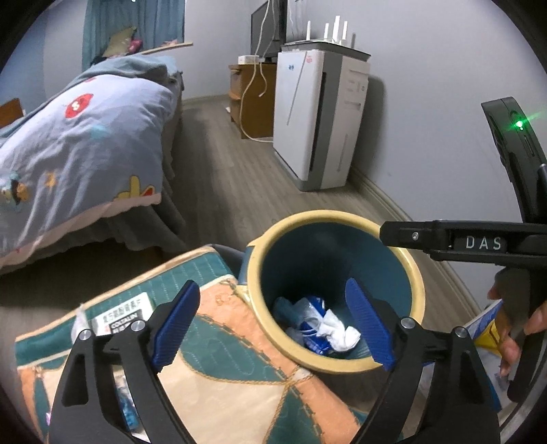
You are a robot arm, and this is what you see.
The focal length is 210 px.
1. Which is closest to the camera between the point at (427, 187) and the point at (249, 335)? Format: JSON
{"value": "point at (249, 335)"}
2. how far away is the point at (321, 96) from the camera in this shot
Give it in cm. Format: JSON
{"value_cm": 59.9}
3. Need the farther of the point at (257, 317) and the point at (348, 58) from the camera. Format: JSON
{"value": "point at (348, 58)"}
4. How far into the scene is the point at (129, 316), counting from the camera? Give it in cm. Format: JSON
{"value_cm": 20.6}
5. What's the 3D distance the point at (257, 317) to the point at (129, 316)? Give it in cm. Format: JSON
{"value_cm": 16.9}
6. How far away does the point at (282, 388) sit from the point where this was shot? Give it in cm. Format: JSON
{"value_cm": 18.1}
